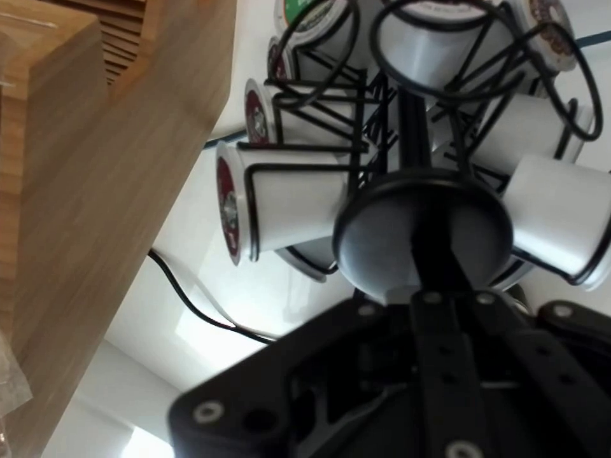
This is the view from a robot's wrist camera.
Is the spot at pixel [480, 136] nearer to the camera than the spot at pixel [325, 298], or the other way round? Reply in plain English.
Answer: The spot at pixel [480, 136], it seems.
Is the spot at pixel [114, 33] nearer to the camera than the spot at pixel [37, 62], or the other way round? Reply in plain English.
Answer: The spot at pixel [37, 62], it seems.
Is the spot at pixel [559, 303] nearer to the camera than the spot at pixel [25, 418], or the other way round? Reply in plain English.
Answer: The spot at pixel [559, 303], it seems.
